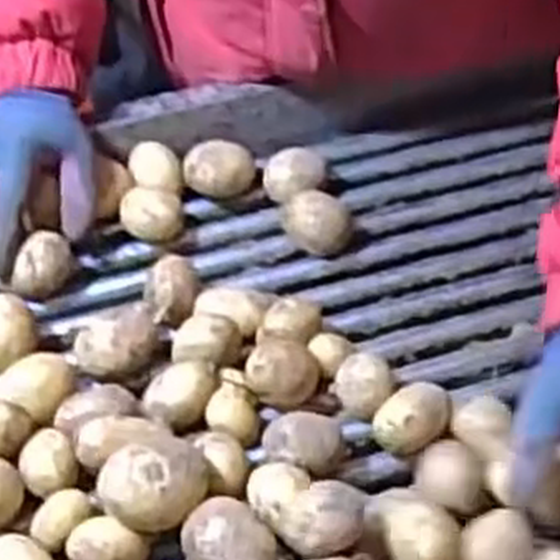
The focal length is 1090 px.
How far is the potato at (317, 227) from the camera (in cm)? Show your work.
Opposite edges: (282, 223), (354, 224)
Real size ≈ 5.2 cm
Size in the image = √((354 − 282)² + (224 − 223)²) = 72 px
Distance from the camera = focal length × real size ÷ size in the image = 1090 × 5.2 ÷ 72 = 78.7 cm
